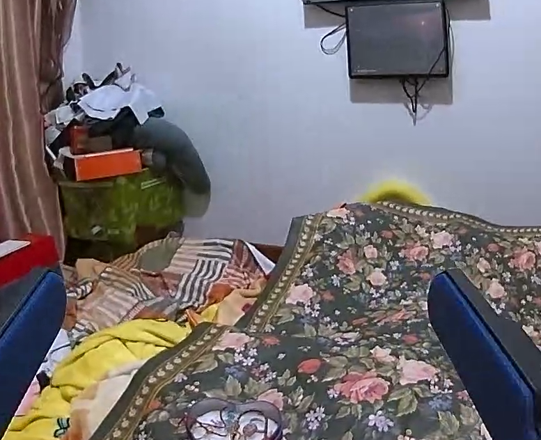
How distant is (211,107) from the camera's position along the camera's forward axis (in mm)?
1933

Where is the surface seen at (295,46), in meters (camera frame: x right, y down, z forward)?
(0.112, -0.723, 1.700)

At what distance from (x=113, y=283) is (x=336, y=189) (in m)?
1.04

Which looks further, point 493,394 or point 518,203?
point 518,203

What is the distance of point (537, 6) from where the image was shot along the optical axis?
4.127ft

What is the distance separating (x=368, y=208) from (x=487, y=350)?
0.96 m

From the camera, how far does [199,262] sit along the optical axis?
4.366 ft

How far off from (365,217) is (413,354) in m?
0.51

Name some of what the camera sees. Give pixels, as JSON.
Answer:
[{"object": "floral cloth", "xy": [395, 319]}]

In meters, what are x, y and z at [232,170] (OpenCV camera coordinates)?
(-0.178, -0.228, 1.990)

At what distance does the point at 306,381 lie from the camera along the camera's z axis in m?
0.50

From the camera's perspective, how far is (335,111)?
172.0cm

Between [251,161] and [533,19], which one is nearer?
[533,19]

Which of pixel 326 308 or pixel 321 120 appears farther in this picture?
pixel 321 120

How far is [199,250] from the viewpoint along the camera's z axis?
138.3 centimetres

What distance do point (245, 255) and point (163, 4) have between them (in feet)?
4.46

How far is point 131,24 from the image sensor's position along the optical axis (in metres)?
1.98

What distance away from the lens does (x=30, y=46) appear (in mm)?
1742
